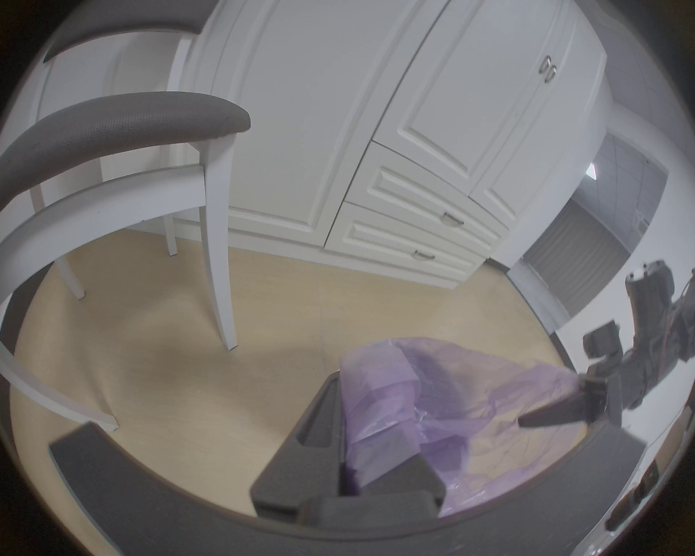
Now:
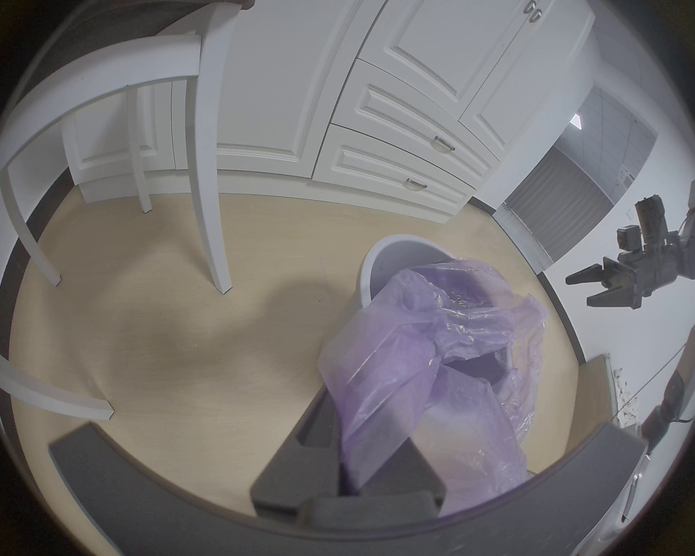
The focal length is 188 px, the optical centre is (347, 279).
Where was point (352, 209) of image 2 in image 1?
[360, 276]
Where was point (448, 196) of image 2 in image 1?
[456, 264]
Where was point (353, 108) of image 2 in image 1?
[365, 188]
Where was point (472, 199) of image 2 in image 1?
[487, 259]
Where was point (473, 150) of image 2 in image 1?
[483, 222]
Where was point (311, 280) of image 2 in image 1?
[309, 348]
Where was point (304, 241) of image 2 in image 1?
[309, 308]
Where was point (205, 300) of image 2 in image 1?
[213, 353]
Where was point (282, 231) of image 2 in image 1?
[291, 295]
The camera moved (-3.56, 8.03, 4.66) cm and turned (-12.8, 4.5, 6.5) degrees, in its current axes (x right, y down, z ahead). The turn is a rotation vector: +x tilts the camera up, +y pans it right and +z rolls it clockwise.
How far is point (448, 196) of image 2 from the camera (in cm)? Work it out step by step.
Same point in image 1: (456, 264)
Lens distortion: too large to triangulate
Estimated depth ≈ 76.4 cm
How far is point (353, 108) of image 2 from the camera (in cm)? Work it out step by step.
Same point in image 1: (365, 188)
Lens distortion: too large to triangulate
Estimated depth ≈ 38.1 cm
